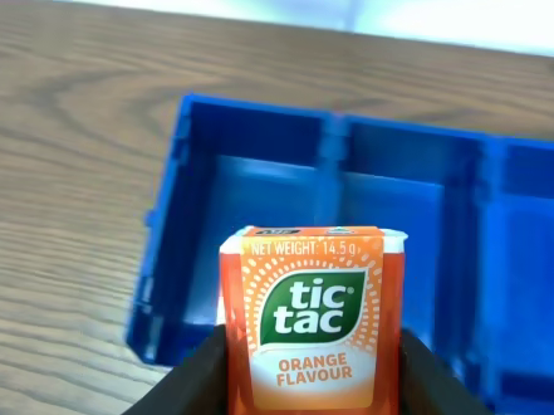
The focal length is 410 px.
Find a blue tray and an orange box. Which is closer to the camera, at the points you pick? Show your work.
Blue tray: at (528, 214), depth: about 32.0 cm
Orange box: at (312, 278), depth: about 7.9 cm
Depths: 7.9 < 32.0
Closer to the camera: orange box
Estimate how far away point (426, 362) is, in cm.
7.5
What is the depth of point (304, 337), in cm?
8.0
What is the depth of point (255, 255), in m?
0.079
